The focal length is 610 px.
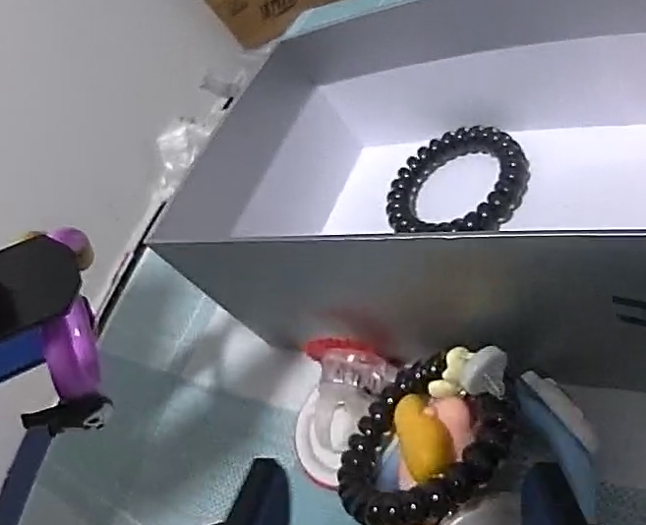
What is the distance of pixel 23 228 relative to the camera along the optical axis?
967 mm

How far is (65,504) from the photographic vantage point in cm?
23.6

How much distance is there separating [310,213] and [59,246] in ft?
0.396

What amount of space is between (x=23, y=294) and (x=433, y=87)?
0.497 feet

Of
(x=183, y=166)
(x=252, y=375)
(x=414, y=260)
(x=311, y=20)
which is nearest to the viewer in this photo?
(x=414, y=260)

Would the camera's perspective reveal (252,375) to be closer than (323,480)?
No

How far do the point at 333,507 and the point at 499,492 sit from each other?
50 millimetres

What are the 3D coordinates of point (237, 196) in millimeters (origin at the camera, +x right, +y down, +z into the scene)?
(-30, -23, 207)

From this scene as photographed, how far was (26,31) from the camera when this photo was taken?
3.063 feet

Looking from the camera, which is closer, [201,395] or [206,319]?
[201,395]

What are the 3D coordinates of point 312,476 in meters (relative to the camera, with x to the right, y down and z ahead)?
(-0.004, 0.062, 0.170)

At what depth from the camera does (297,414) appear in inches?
7.48

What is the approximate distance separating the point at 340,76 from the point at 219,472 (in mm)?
149

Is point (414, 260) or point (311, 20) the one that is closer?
point (414, 260)

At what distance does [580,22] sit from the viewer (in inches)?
6.18

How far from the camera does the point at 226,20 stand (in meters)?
1.142

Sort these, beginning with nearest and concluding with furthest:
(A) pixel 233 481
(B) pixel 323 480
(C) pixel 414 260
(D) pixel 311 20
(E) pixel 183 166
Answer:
(C) pixel 414 260 < (B) pixel 323 480 < (A) pixel 233 481 < (D) pixel 311 20 < (E) pixel 183 166

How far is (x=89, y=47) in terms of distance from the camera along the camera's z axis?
1.028 metres

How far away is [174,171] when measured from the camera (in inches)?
44.45

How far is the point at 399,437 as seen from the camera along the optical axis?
13.4 cm

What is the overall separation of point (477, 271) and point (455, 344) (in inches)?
1.53

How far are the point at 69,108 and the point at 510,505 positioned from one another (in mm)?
1075

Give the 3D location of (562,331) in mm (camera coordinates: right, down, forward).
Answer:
(51, 14, 121)
